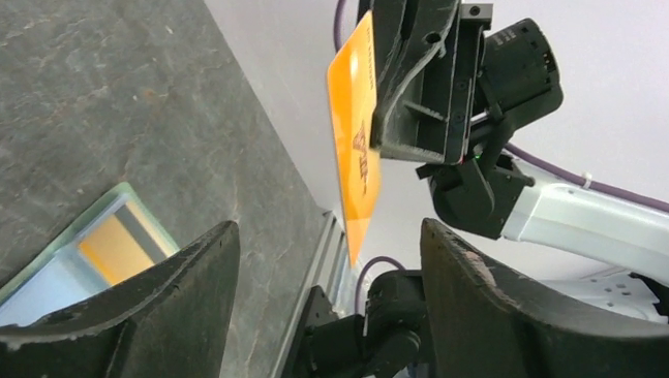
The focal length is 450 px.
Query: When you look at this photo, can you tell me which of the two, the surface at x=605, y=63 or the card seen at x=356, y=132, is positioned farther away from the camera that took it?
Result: The surface at x=605, y=63.
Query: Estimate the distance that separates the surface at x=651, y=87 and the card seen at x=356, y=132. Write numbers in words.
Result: Six hundred twenty-four millimetres.
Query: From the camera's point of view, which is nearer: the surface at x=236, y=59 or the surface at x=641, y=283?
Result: The surface at x=641, y=283.
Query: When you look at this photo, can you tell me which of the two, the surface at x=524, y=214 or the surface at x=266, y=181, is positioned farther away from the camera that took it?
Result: The surface at x=266, y=181.
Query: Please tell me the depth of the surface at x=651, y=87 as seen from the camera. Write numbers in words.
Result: Five hundred ninety-nine millimetres.
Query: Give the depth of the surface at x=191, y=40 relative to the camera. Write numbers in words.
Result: Five hundred thirty-two millimetres.
